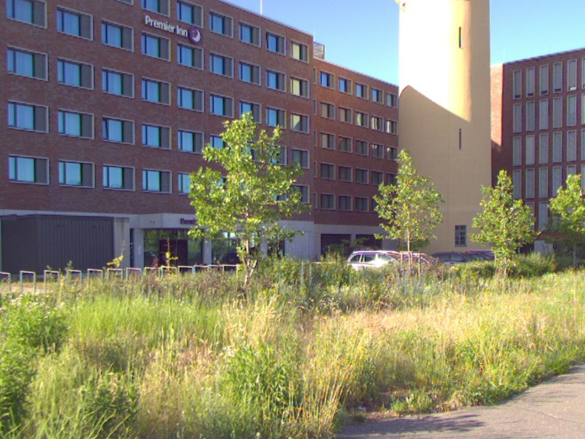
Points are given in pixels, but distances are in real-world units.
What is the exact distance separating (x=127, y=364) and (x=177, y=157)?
41.4m

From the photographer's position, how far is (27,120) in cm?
3860

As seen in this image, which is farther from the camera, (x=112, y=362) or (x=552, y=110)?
(x=552, y=110)

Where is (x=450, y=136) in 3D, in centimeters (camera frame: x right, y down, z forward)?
(1410, -714, 6131)

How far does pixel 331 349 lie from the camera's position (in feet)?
23.7

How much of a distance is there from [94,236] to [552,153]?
52.4 metres

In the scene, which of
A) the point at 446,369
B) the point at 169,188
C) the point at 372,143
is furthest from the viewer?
the point at 372,143

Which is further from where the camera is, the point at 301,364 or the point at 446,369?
the point at 446,369

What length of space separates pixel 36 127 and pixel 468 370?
35646mm

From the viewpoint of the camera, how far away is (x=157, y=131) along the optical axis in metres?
46.4

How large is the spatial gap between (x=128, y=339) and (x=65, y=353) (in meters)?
0.76

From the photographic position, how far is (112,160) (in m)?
42.8

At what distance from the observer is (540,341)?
10.7m

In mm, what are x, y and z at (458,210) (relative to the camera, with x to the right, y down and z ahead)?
(14846, -732, 60837)

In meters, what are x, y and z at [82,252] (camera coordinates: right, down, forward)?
(-10.58, 1.60, 32.43)

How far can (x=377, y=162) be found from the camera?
76050 mm

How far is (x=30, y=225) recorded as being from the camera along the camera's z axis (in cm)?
3079

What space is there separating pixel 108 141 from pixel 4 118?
23.4 feet

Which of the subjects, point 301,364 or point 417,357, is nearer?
point 301,364

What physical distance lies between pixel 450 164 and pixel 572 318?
1932 inches

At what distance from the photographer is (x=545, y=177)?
7042 centimetres

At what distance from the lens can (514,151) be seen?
238 feet

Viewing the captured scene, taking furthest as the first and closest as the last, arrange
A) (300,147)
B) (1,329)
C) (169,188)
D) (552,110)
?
(552,110) > (300,147) > (169,188) > (1,329)
